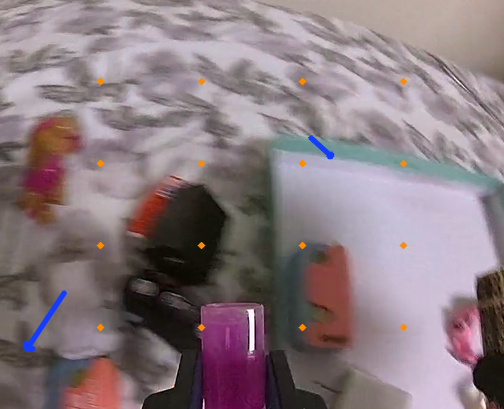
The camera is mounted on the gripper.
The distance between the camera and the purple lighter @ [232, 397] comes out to 4 in.
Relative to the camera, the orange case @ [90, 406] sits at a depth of 7 in.
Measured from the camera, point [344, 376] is 8 in away.
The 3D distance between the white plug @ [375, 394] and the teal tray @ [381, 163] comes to 7 in.
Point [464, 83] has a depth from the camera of 18 in.
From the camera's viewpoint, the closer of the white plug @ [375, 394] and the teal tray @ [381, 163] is the white plug.
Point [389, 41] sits 18 in from the camera.
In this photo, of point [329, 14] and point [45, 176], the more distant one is point [329, 14].
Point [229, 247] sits 10 in from the camera.
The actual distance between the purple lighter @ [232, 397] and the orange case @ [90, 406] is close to 4 in.
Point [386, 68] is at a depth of 16 in.
